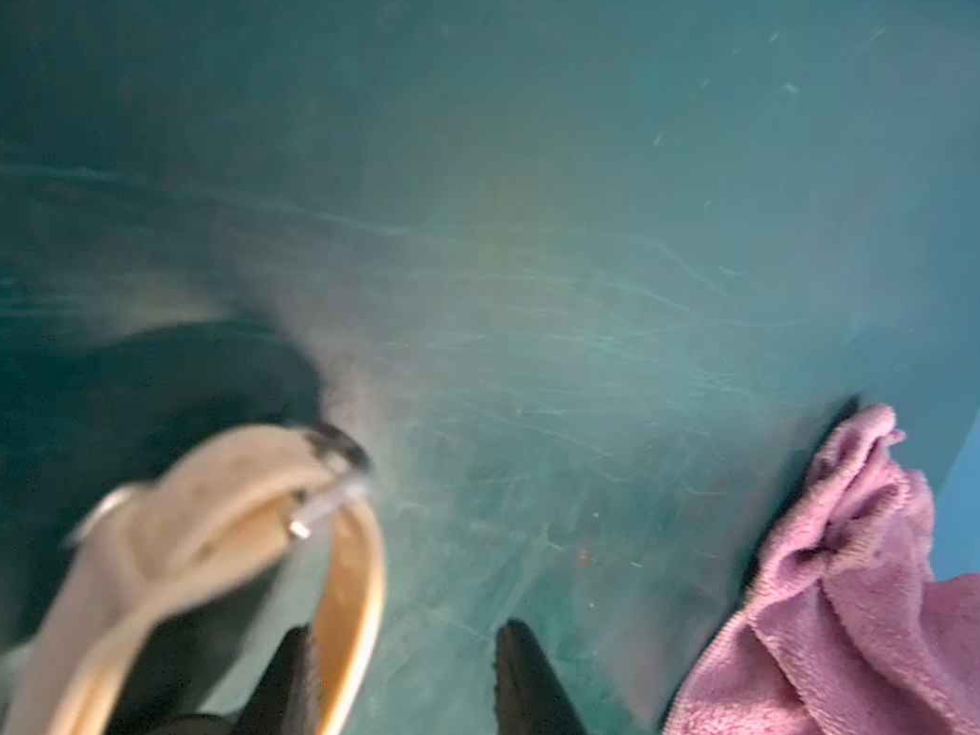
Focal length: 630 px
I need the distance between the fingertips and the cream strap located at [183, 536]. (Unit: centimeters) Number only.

3.7

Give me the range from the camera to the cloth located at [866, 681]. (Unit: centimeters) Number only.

24.7

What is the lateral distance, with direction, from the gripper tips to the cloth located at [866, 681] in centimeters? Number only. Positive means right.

18.1

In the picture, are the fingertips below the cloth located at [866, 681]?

no

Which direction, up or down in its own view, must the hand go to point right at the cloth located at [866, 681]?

down

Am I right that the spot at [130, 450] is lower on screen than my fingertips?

no

